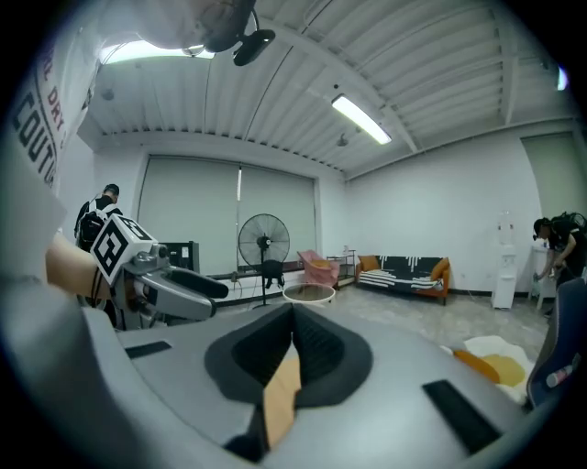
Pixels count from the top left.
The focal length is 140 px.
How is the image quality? The image is a bit soft, with wide-angle distortion and dark corners.
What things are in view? Gripper, fan, sofa, pink chair, round table, water dispenser, people
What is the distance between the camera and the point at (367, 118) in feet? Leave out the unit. 4.3
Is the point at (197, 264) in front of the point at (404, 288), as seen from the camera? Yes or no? Yes.
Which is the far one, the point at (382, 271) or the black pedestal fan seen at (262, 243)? point at (382, 271)
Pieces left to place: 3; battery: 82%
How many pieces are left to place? There are 3 pieces left to place.
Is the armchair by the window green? No, the armchair by the window is pink.
